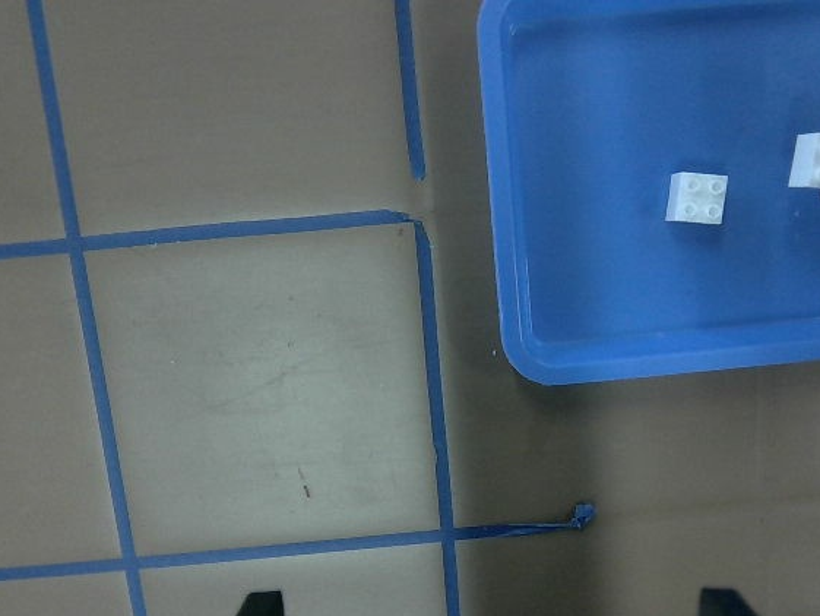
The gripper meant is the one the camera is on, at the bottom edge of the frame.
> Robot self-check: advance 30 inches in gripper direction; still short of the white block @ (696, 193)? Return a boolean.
False
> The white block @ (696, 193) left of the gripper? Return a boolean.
False
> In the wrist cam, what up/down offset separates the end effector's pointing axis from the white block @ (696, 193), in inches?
Should be 5.2 inches up.
